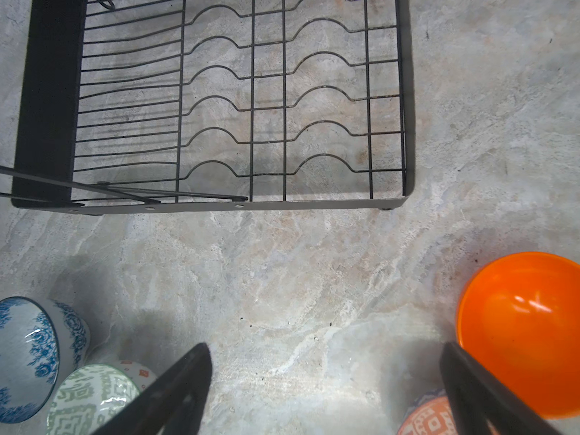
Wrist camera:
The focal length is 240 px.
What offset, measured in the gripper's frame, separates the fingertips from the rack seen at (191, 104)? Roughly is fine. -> 17 cm left, 7 cm up and 27 cm forward to reach the rack seen at (191, 104).
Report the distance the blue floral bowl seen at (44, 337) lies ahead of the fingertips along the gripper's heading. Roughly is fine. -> Something like 15 cm.
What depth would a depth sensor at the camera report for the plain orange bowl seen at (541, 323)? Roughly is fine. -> That's 21 cm.
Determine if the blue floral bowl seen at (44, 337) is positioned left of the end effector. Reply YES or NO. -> YES
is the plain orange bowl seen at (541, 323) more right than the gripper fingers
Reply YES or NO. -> YES
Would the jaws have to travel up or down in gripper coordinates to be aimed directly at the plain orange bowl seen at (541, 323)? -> To aim directly at the plain orange bowl seen at (541, 323), the end effector must shift, in its own frame, down.
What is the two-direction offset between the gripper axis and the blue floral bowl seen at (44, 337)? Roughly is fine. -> To center the blue floral bowl seen at (44, 337) on the tool axis, the gripper moves 35 cm left and 17 cm down.
